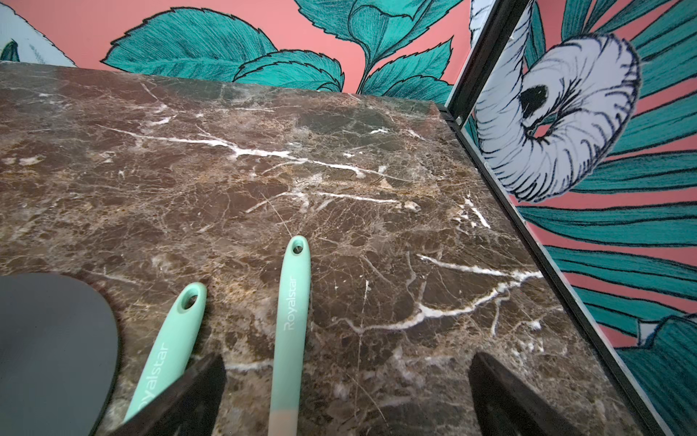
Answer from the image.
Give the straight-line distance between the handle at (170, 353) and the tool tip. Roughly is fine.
roughly 11 cm
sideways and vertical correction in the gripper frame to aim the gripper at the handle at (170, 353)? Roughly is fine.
10 cm left, 3 cm down
